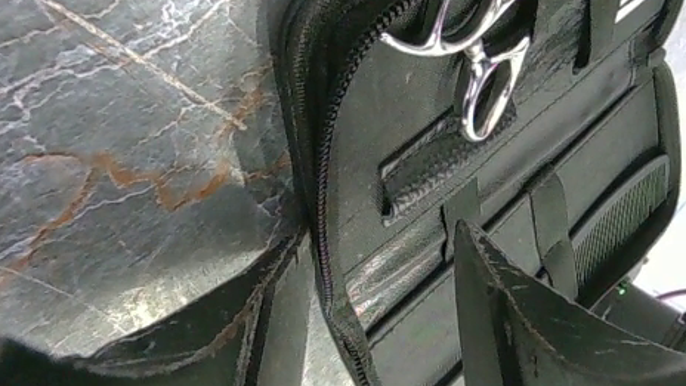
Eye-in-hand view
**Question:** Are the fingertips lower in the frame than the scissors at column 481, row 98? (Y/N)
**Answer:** Y

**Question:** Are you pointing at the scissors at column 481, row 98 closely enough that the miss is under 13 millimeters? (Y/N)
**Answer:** N

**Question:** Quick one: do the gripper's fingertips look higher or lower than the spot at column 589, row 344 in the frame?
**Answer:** Higher

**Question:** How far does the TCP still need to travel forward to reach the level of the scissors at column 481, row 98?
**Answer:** Roughly 36 millimeters

